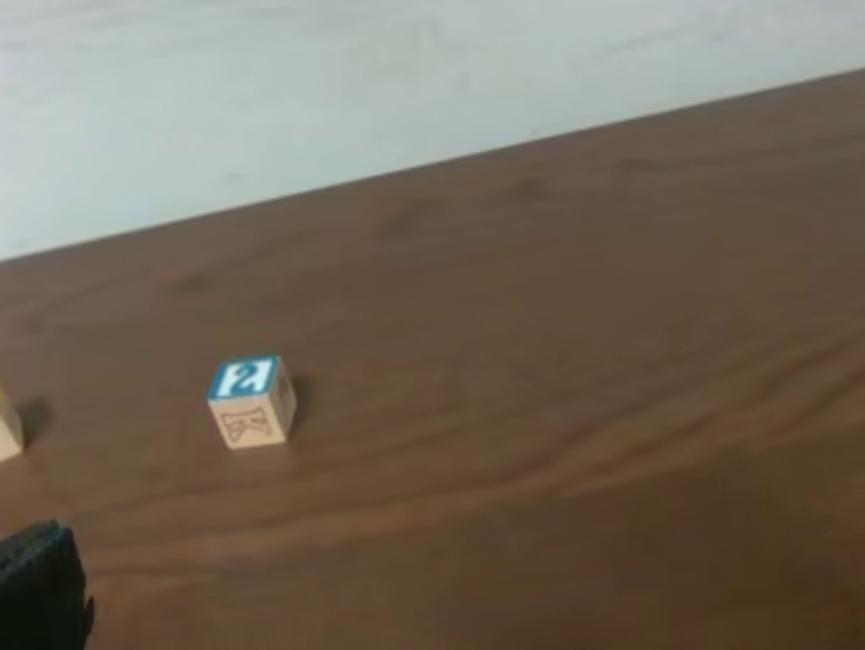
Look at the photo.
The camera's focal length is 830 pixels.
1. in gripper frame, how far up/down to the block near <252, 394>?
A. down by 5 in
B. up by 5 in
A
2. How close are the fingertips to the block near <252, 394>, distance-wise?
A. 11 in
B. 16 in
A
